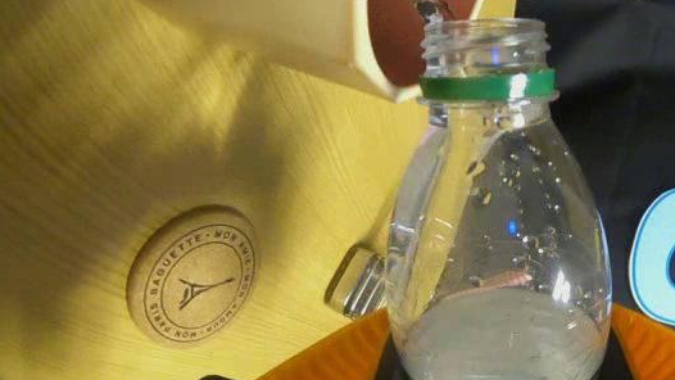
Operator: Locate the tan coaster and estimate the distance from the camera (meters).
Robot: (191, 276), 0.248 m
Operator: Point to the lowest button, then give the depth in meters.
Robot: not in this picture
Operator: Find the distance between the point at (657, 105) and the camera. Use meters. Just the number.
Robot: 0.611
